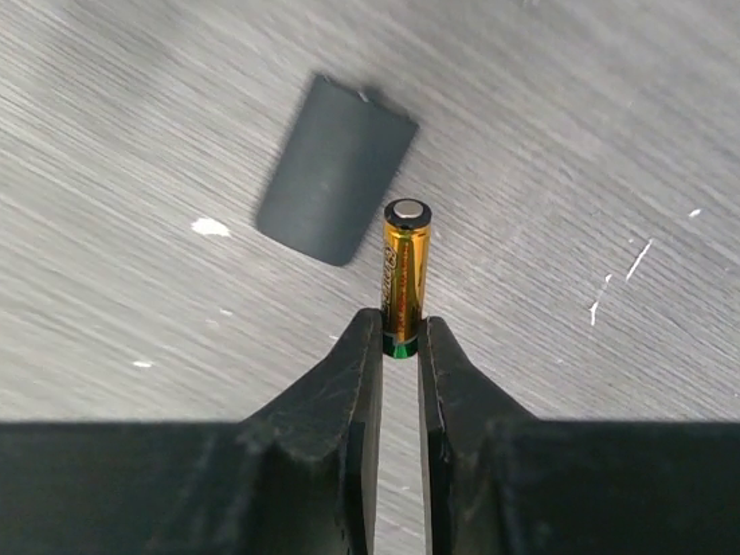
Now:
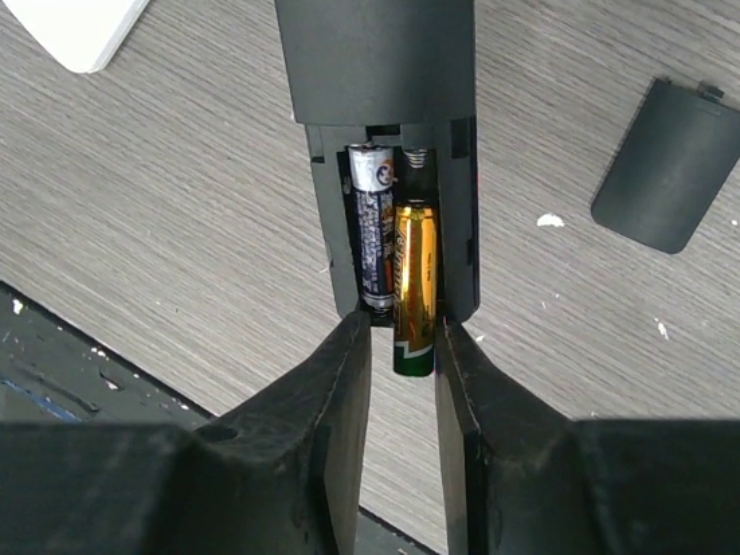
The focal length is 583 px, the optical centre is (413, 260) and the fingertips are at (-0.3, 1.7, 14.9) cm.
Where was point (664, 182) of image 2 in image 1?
[330, 188]
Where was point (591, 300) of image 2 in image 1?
[264, 318]
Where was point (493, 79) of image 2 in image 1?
[135, 59]
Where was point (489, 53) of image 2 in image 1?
[125, 26]
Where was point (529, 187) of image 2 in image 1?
[183, 187]
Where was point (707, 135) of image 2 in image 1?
[369, 138]
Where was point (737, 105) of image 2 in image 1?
[398, 109]
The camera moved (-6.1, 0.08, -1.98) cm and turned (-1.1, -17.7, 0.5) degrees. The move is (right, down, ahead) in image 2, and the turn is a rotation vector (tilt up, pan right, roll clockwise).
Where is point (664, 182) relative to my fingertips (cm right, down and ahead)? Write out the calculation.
In image 1: (330, 188)
Lens distortion: small
Without the rotation = (330, 188) rotated by (1.1, 17.7, -0.5) degrees = (511, 176)
Parallax in x = 511 - 664 = -153 px
Pixels from centre = 511 - 413 = 98 px
Depth = (focal length * move right - pixels from centre * move ahead) / parallax = (583 * (-6.1) - 98 * (-1.98)) / (-153) = (-3556.3 - (-194.04)) / (-153) = -3362.26 / (-153) = 22.0 cm
Right of the camera = (x - centre x) * depth / focal length = (664 - 413) * 22.0 / 583 = 9.5 cm
Down from the camera = (y - centre y) * depth / focal length = (182 - 260) * 22.0 / 583 = -2.9 cm
Offset = (right, down, depth) - fingertips = (9.5, -2.9, 22.0) - (-0.3, 1.7, 14.9) = (9.8, -4.6, 7.1) cm
Would closing now pinch that exact spot? no
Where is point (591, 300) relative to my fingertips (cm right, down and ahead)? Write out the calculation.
In image 1: (264, 318)
Lens distortion: small
Without the rotation = (264, 318) rotated by (1.1, 17.7, -0.5) degrees = (448, 306)
Parallax in x = 448 - 591 = -143 px
Pixels from centre = 448 - 413 = 35 px
Depth = (focal length * move right - pixels from centre * move ahead) / parallax = (583 * (-6.1) - 35 * (-1.98)) / (-143) = (-3556.3 - (-69.3)) / (-143) = -3487 / (-143) = 24.4 cm
Right of the camera = (x - centre x) * depth / focal length = (591 - 413) * 24.4 / 583 = 7.4 cm
Down from the camera = (y - centre y) * depth / focal length = (300 - 260) * 24.4 / 583 = 1.7 cm
Offset = (right, down, depth) - fingertips = (7.4, 1.7, 24.4) - (-0.3, 1.7, 14.9) = (7.7, 0.0, 9.5) cm
Would closing now pinch that exact spot? no
